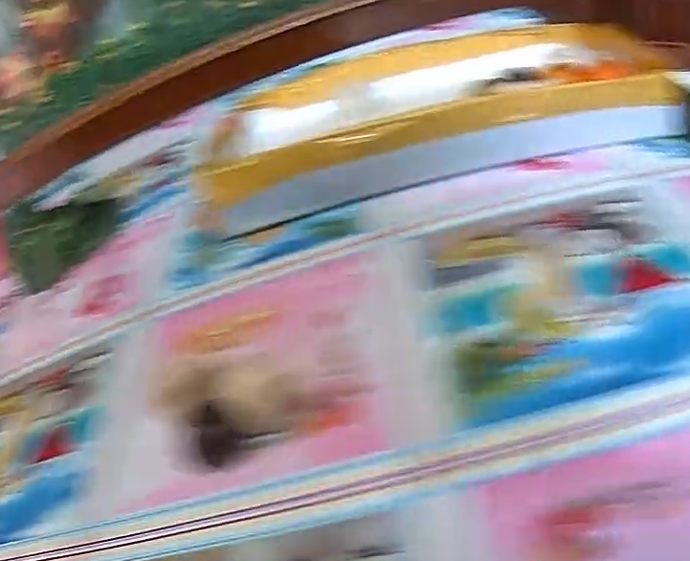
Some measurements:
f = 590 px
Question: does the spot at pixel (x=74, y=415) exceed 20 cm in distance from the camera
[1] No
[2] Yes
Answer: [2] Yes

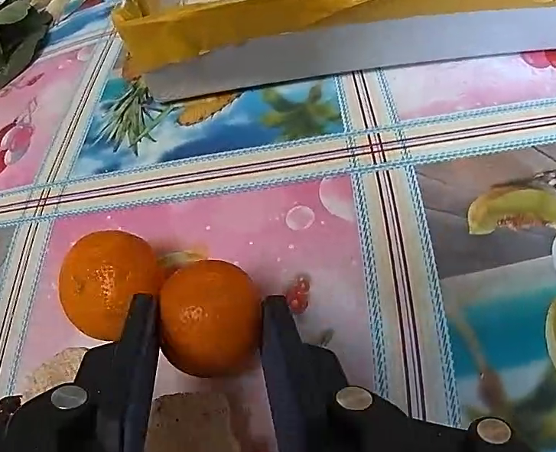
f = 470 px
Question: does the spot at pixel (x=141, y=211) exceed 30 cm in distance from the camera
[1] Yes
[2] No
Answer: [2] No

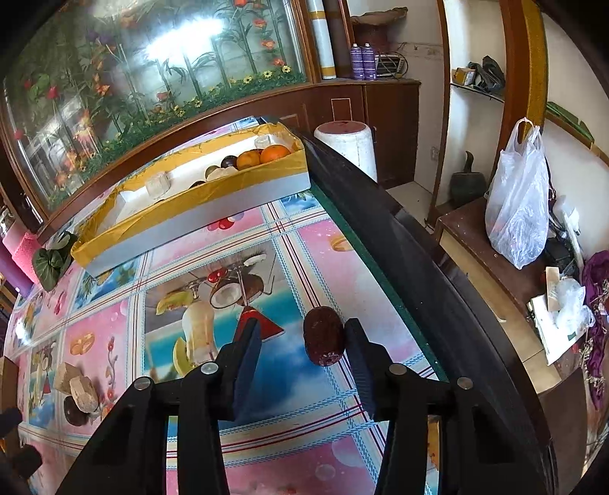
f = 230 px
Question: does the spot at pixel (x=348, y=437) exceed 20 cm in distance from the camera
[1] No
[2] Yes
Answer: [1] No

